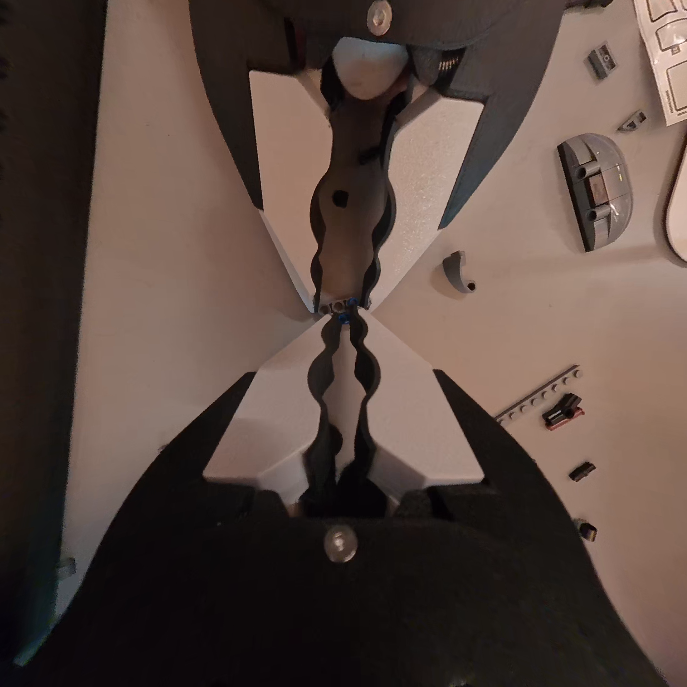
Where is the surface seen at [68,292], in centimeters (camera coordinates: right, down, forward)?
(-14.4, -2.7, 15.1)

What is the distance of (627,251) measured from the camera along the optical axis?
17.9 cm

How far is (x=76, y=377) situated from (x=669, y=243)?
1.196 feet

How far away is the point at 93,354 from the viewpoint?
16.2 cm

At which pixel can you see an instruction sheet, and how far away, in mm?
[661, 55], 161 mm

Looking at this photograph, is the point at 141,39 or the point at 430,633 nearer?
the point at 430,633

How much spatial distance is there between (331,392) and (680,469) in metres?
0.249

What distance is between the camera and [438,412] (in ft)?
0.262

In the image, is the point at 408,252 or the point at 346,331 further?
the point at 346,331

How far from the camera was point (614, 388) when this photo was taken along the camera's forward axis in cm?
18.9

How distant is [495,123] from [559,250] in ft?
0.401

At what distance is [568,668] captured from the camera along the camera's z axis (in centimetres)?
3.8

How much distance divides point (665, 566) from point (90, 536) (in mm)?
389

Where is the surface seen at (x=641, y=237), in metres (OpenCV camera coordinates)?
(0.184, -0.066, 0.178)

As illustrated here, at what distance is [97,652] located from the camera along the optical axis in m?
0.038

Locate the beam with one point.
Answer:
(336, 306)

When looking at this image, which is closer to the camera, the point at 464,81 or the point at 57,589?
the point at 464,81

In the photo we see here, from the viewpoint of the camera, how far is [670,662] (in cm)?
21.9

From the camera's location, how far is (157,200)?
0.155 m
